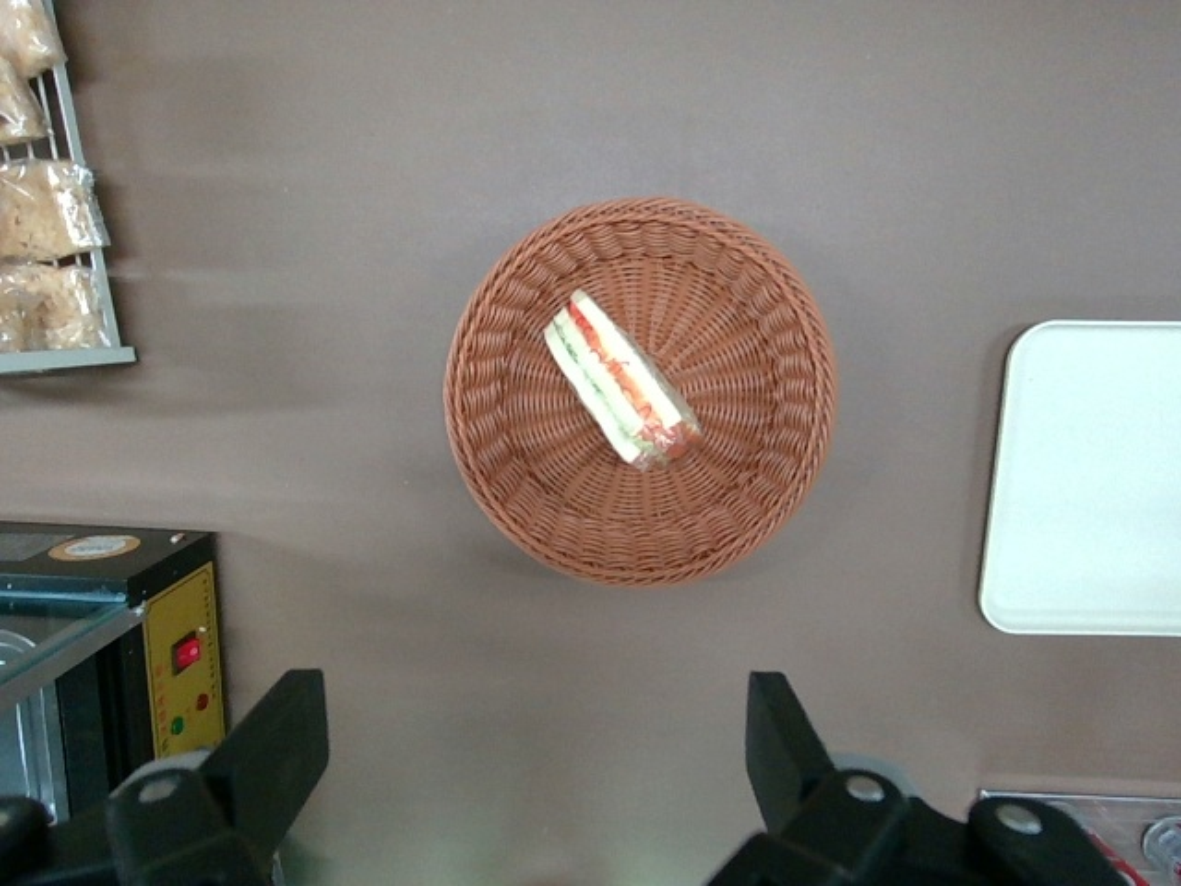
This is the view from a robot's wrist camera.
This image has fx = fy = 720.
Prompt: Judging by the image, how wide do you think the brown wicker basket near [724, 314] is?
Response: 0.291m.

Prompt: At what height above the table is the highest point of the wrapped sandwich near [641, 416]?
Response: 0.133m.

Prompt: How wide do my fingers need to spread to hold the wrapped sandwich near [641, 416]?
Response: 0.053m.

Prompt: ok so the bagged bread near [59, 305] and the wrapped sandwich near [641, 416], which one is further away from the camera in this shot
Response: The bagged bread.

